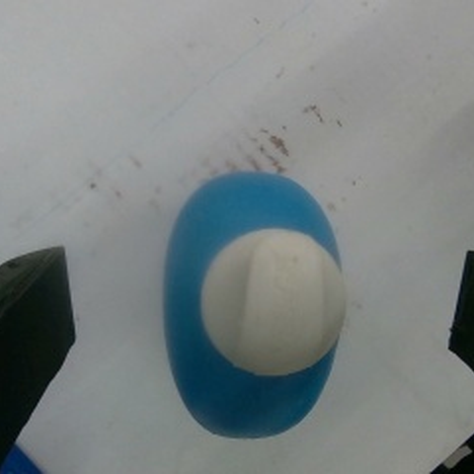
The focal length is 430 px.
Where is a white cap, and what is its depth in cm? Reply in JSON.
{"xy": [273, 287], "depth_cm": 8.4}
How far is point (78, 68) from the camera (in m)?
0.27
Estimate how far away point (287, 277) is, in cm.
8.4
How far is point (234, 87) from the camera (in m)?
0.28
